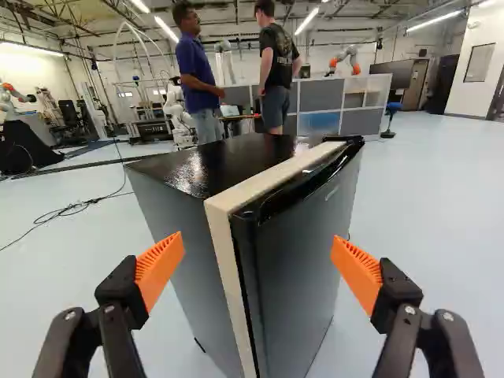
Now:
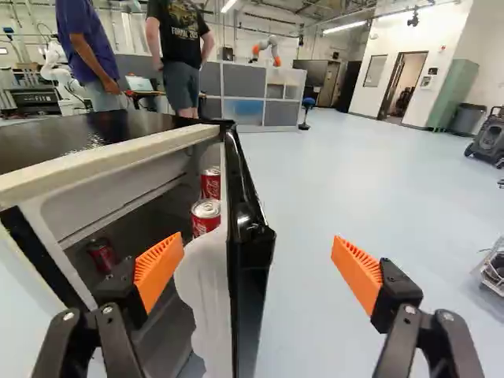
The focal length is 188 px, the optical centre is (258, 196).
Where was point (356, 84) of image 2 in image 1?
[453, 81]
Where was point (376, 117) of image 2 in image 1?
[484, 117]
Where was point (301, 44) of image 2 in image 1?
[379, 48]
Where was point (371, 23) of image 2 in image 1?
[469, 11]
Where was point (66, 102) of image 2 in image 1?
[177, 131]
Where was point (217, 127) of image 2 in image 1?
[345, 143]
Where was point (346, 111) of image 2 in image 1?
[442, 113]
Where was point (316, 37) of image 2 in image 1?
[397, 37]
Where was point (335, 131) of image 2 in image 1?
[430, 136]
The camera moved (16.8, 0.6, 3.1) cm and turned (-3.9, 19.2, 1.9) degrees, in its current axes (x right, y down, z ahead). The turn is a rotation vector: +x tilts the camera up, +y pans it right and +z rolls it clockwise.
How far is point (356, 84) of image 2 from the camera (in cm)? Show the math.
Same point in image 1: (453, 81)
Lens distortion: too large to triangulate
Depth by eye: about 737.5 cm
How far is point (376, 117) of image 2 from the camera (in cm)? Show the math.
Same point in image 1: (484, 117)
Lens distortion: too large to triangulate
Depth by eye: about 691.9 cm
